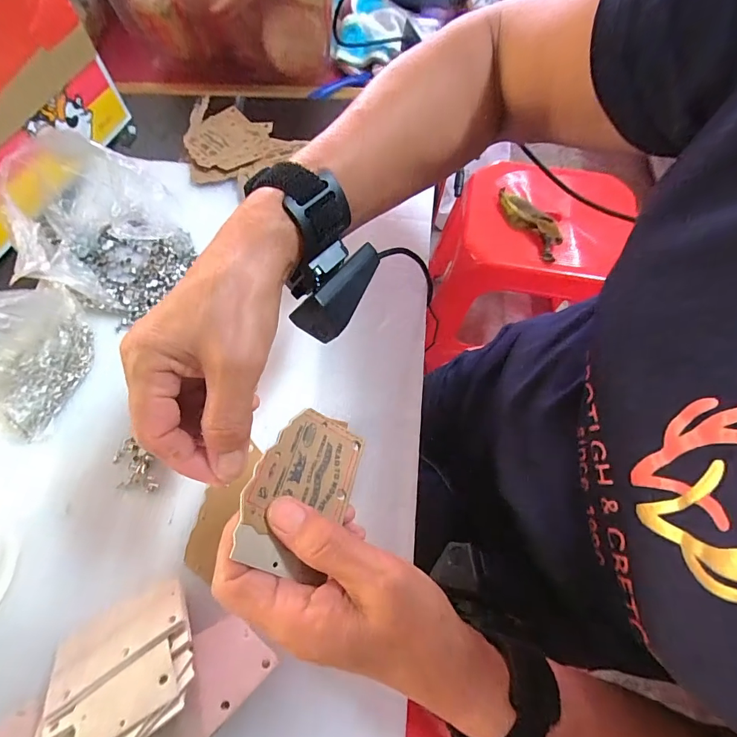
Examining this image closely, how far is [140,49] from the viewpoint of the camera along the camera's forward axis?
0.581 m

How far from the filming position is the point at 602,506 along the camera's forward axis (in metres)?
0.240

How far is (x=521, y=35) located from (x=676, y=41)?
9.1 cm

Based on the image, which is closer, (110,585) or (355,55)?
(110,585)

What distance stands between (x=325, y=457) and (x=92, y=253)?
1.107 feet

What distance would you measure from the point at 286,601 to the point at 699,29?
32.1cm

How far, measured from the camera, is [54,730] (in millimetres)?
215

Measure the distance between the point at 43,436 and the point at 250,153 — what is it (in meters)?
0.344

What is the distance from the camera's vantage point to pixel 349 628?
0.575ft

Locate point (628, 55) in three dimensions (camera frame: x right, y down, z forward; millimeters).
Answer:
(131, -159, 220)

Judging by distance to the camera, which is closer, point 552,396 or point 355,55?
point 552,396

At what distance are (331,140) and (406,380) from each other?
0.197 meters

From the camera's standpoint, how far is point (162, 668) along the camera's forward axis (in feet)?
0.747

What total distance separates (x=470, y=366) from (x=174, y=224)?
35.2cm

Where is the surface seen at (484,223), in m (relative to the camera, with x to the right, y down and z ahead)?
(0.218, -0.275, 0.800)

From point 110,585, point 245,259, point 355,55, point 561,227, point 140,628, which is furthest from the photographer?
point 561,227

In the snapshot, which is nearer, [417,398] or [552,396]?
[552,396]

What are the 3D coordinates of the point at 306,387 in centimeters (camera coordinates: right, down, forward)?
(-5.4, 1.7, 34.8)

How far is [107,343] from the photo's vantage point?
35.9cm

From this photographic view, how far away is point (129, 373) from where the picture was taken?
0.186 m

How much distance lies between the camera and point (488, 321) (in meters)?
1.315

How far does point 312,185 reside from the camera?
0.713 ft

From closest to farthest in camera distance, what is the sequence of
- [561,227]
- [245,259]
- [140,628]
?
[245,259], [140,628], [561,227]
